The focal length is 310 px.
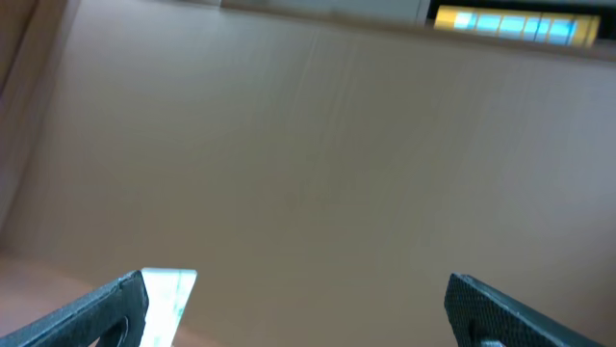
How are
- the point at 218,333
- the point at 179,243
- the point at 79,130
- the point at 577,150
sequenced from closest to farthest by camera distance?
the point at 577,150 < the point at 218,333 < the point at 179,243 < the point at 79,130

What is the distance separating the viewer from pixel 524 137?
0.576 metres

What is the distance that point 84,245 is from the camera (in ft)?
2.553

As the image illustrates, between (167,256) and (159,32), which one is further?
(159,32)

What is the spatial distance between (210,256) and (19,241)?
56.0 centimetres

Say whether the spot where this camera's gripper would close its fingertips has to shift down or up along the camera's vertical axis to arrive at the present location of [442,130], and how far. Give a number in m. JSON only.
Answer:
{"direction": "up", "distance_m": 0.117}

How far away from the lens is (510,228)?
0.565 meters

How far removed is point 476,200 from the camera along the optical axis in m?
0.584

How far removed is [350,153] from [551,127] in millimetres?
370

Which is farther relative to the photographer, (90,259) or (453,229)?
(90,259)

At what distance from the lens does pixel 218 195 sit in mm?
709

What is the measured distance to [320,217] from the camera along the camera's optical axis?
2.133 ft

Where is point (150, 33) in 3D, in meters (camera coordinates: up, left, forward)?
(0.355, 0.394, 0.790)

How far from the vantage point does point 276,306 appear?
0.651 m

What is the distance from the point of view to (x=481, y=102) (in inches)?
23.60

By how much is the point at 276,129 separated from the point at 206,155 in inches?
7.01

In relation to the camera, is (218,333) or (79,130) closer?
(218,333)

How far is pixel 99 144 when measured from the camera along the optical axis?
0.800 m

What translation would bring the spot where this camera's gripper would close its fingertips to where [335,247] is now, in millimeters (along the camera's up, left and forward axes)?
(-117, -62, 541)

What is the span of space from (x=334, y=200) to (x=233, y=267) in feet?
0.874

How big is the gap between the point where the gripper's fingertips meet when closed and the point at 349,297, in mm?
572

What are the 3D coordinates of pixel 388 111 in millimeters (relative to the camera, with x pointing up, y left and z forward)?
(125, -171, 640)

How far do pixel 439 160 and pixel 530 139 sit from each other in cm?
16.5

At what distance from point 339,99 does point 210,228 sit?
40.4 centimetres

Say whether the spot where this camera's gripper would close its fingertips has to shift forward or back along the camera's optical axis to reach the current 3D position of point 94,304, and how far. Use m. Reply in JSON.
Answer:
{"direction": "back", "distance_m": 0.025}

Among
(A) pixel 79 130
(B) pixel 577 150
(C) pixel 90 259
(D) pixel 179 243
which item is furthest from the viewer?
(A) pixel 79 130

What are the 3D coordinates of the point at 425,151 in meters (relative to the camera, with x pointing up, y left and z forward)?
(0.041, -0.238, 0.614)
